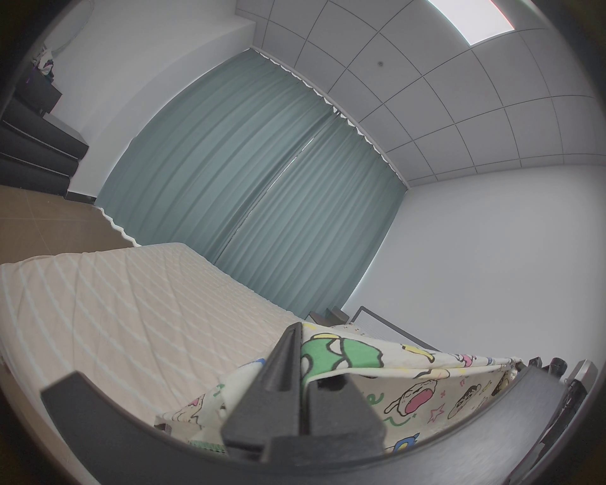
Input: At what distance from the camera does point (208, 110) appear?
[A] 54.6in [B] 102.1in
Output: A
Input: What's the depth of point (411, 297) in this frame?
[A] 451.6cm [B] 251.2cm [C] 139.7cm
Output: C
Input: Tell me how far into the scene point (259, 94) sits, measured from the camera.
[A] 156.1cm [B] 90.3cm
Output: A
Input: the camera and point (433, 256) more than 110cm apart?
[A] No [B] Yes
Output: B
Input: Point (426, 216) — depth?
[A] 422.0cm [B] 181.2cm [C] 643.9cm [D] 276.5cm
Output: B
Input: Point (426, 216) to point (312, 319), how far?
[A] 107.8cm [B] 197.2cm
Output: B
